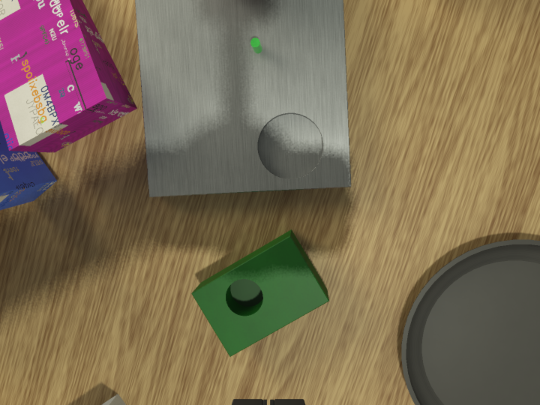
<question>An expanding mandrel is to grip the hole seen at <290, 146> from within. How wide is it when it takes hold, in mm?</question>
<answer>44 mm</answer>
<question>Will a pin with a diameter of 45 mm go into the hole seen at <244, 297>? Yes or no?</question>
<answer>no</answer>
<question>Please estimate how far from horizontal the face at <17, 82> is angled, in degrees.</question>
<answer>19 degrees</answer>
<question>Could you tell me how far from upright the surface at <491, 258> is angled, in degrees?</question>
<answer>68 degrees</answer>
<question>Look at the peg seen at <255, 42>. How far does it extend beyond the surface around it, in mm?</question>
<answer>18 mm</answer>
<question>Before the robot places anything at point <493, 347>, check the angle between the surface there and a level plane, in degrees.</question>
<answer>0 degrees</answer>
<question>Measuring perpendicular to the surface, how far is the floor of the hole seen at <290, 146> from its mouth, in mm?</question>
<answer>8 mm</answer>
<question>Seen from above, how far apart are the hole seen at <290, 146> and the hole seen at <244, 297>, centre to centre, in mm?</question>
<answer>105 mm</answer>
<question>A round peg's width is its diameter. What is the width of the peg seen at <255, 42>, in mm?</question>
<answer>6 mm</answer>
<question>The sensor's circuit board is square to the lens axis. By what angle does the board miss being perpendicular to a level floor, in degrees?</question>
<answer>84 degrees</answer>
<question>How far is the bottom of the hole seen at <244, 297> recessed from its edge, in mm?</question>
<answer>22 mm</answer>
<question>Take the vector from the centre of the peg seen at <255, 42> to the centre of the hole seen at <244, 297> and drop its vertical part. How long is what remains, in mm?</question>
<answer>165 mm</answer>
